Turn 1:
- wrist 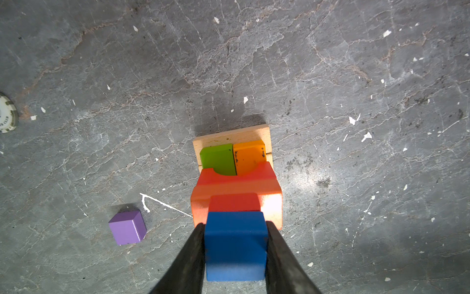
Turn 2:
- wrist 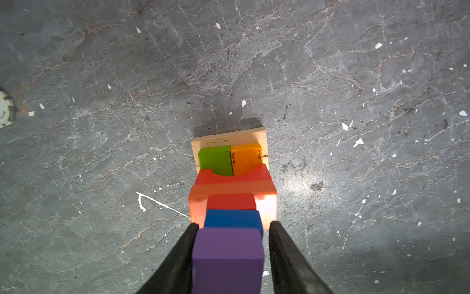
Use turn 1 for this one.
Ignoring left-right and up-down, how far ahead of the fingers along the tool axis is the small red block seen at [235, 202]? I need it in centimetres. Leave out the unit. 1.0
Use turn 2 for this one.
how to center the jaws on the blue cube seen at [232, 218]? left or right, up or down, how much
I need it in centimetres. 0.0 left, then 1.6 up
